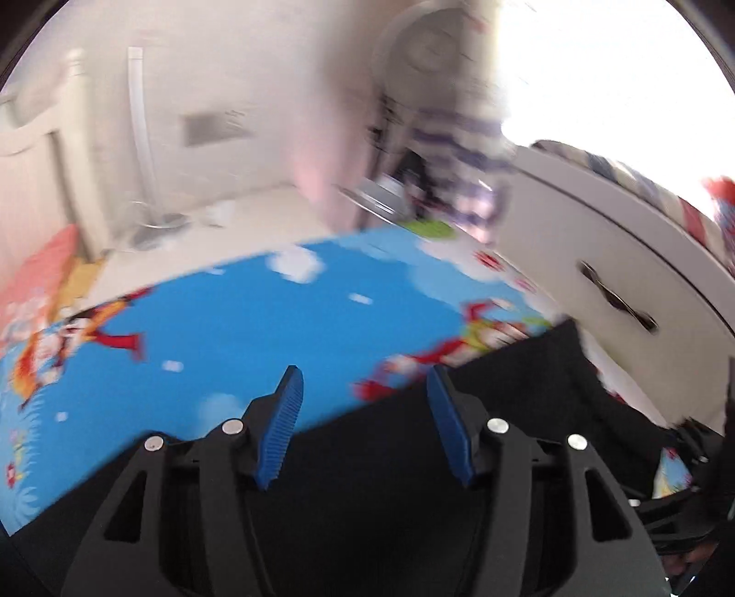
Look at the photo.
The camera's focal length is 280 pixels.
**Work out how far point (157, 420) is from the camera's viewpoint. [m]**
0.174m.

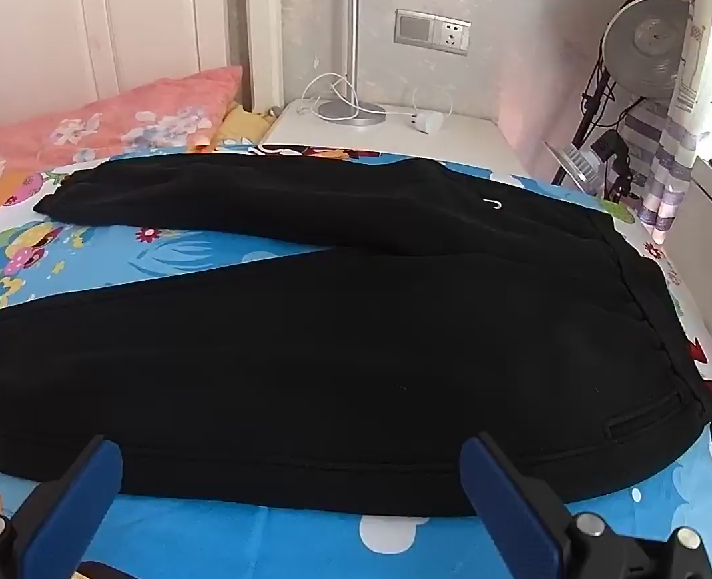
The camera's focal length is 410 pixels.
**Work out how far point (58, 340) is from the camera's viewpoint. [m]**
0.305m.

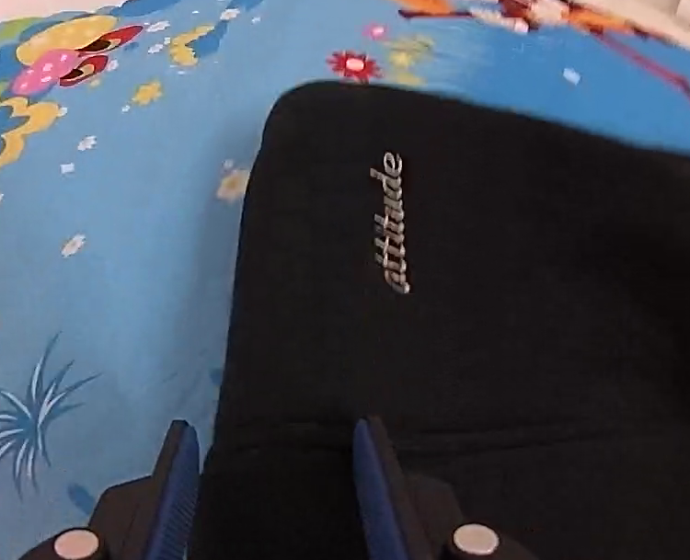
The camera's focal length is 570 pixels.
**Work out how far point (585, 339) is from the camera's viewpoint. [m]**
0.168m.

